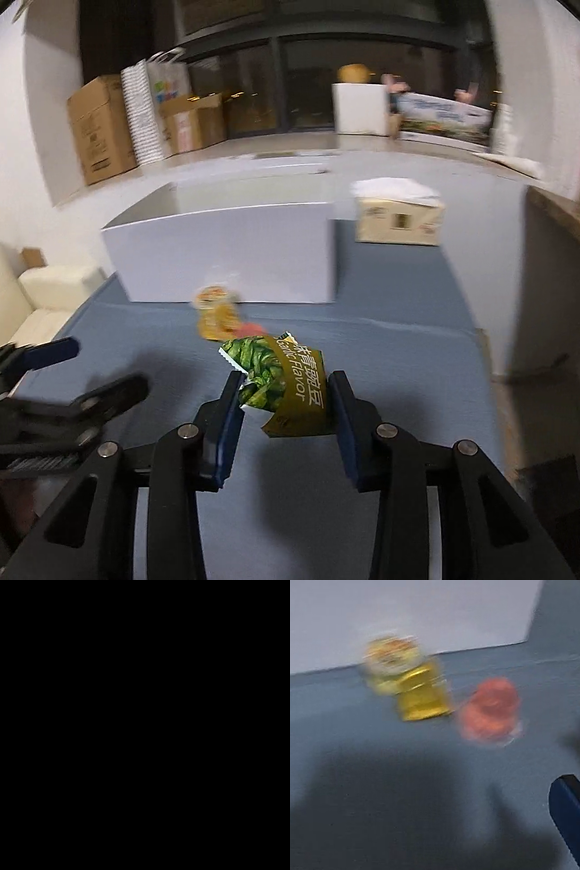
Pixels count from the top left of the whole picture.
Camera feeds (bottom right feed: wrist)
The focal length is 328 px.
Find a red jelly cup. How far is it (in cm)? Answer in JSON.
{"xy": [489, 711], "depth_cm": 20.3}
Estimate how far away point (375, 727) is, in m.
0.217
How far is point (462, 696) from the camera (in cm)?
24.2
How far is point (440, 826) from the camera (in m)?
0.171
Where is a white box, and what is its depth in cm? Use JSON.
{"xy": [359, 591], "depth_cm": 21.3}
